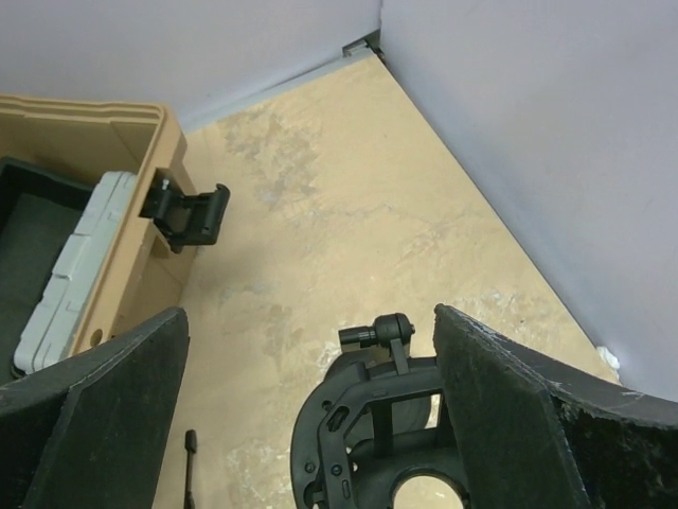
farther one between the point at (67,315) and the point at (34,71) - the point at (34,71)
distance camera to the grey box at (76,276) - 37.1 cm
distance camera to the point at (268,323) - 50.6 cm
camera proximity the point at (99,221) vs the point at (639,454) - the point at (639,454)
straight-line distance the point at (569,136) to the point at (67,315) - 46.3 cm
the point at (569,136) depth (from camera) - 43.2 cm
